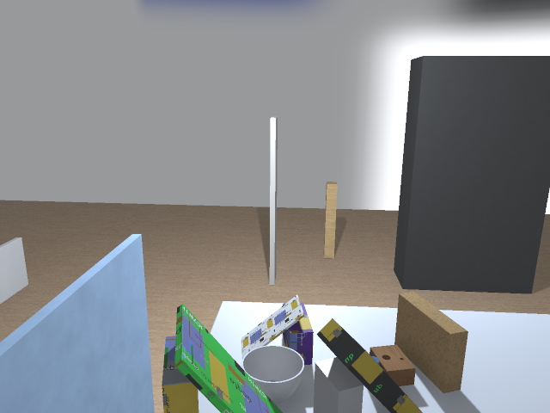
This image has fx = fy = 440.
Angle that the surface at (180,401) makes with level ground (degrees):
90
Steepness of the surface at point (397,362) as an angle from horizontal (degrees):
1
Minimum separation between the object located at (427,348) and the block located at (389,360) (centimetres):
2.4
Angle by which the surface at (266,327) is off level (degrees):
39
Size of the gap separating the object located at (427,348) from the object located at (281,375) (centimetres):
20.8
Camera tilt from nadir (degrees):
75
